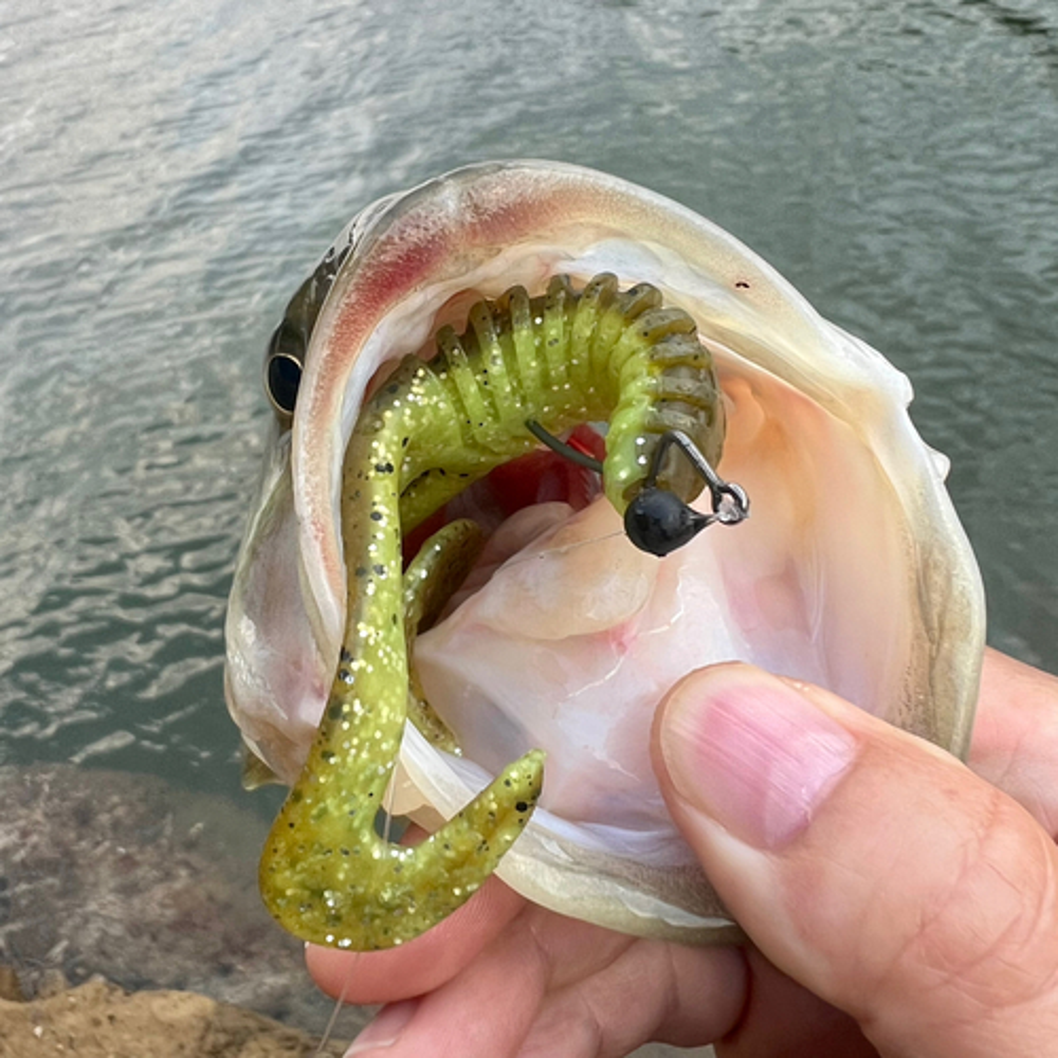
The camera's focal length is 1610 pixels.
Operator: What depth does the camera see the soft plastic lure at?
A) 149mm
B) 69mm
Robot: A
